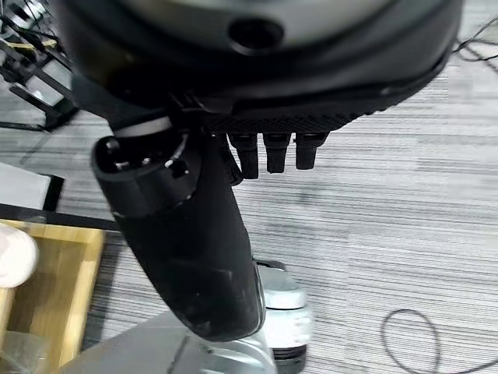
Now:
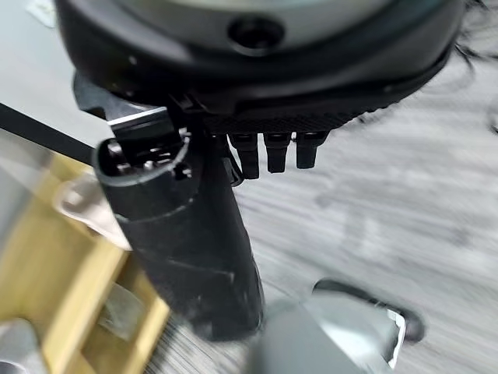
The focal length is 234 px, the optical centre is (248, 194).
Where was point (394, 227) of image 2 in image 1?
[279, 193]
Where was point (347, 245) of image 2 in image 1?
[251, 216]
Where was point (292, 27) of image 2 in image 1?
on the gripper
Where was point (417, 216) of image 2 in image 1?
[293, 182]
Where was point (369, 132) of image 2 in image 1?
hidden
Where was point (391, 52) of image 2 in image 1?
on the gripper
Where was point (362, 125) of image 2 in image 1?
hidden
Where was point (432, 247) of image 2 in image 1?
[305, 201]
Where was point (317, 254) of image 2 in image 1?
hidden
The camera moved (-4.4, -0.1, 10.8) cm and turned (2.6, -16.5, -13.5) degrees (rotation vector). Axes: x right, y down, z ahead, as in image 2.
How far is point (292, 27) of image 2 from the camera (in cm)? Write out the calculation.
Match in image 1: it moves with the camera, so can't triangulate
Depth ≈ 4.2 cm
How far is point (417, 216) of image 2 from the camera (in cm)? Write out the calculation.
Match in image 1: (293, 182)
Lens distortion: small
With the camera's turn undone = (293, 182) rotated by (-2.6, 16.5, 13.5) degrees = (369, 212)
Disparity in x = 369 − 417 = -48 px
Pixels from centre = 369 − 248 = 121 px
Depth = (focal length × move right − pixels from centre × move ahead) ÷ disparity = (234 × (-4.4) − 121 × 10.8) ÷ (-48) = (-1029.6 − 1306.8) ÷ (-48) = -2336.4 ÷ (-48) = 48.7 cm
